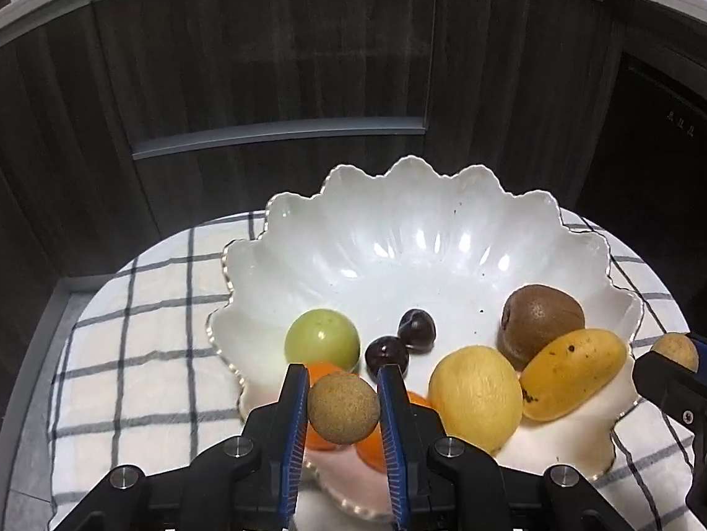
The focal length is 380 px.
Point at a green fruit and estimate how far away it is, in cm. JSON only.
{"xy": [321, 334], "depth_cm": 22.0}
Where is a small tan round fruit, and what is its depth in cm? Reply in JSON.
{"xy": [342, 404], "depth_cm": 10.5}
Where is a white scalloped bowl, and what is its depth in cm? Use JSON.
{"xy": [373, 248], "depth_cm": 32.3}
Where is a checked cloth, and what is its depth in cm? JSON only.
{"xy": [142, 390], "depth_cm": 24.6}
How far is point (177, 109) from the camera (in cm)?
61.4
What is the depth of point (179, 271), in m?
0.333
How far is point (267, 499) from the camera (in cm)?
6.2
